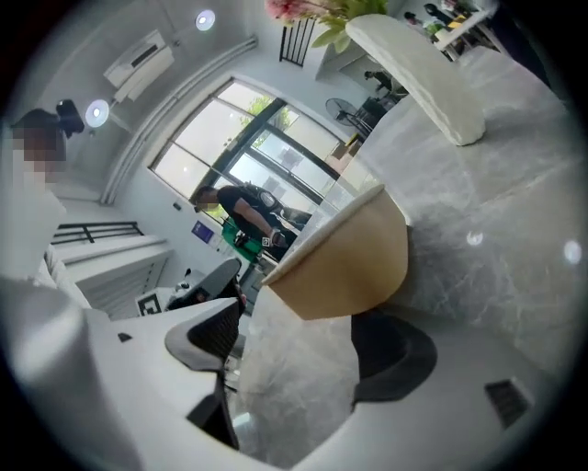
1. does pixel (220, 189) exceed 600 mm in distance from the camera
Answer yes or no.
yes
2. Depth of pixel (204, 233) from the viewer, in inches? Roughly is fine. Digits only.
96
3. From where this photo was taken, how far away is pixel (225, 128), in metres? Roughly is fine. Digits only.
2.60
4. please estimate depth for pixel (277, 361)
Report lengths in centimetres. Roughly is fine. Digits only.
18
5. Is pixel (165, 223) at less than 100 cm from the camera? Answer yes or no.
no
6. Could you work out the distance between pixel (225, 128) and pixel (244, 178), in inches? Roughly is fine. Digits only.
55
